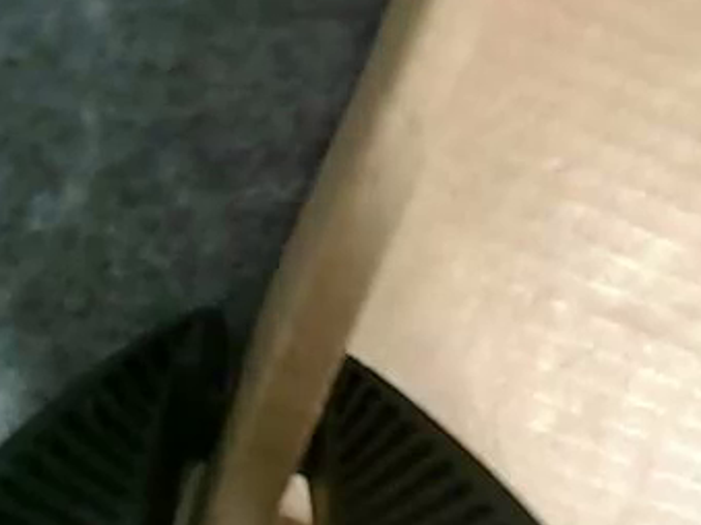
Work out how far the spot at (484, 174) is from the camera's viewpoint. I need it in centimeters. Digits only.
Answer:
10.9
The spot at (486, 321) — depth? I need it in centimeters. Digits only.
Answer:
11.4
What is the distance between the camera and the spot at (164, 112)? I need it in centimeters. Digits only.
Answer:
9.9
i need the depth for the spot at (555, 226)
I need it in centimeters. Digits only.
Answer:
11.1
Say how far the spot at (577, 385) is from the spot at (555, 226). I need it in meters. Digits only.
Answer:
0.020
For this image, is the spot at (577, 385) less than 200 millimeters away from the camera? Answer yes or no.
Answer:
Yes
